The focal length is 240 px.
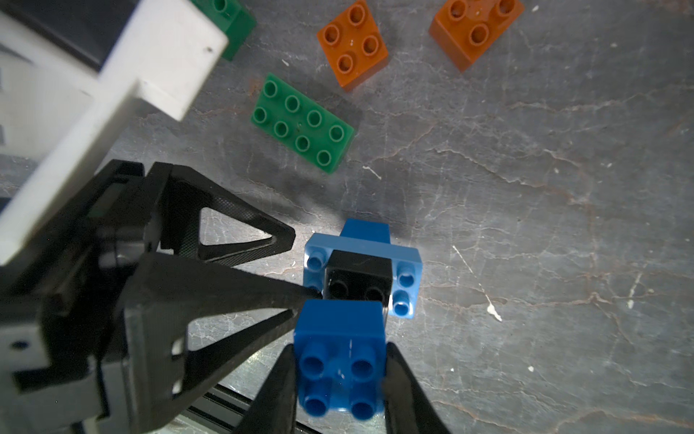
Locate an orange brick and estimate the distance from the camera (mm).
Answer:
[353, 43], 139 mm

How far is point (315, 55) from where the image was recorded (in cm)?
16.1

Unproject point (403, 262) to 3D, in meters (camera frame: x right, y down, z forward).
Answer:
(0.033, 0.023, 0.126)

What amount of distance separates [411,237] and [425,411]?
12.7 cm

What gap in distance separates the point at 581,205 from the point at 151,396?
24.2 cm

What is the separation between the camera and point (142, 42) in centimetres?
6.8

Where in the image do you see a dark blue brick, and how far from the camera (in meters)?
[338,327], 0.085 meters

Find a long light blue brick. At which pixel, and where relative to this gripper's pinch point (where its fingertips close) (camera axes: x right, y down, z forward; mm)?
(405, 277), offset (34, -20, 33)

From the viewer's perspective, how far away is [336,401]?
0.273 feet

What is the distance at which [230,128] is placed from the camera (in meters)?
0.184

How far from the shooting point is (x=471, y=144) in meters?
0.159

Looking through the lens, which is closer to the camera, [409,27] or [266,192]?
[409,27]

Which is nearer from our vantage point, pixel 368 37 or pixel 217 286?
pixel 217 286

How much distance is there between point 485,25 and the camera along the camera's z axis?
12.2 cm

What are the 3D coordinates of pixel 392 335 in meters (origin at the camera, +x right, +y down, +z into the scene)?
(0.044, 0.094, 0.205)

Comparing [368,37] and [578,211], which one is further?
[578,211]

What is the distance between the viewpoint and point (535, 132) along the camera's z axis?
0.496 ft

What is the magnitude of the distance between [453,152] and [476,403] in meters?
0.198

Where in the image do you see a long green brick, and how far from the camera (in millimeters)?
(302, 127), 156 millimeters

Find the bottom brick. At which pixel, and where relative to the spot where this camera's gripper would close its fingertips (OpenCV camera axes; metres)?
[367,229], offset (0.018, -0.042, 0.072)

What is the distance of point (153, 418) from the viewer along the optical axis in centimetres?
8.9

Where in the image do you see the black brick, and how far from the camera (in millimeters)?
(358, 274), 114 millimeters

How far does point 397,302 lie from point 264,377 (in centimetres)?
18.7
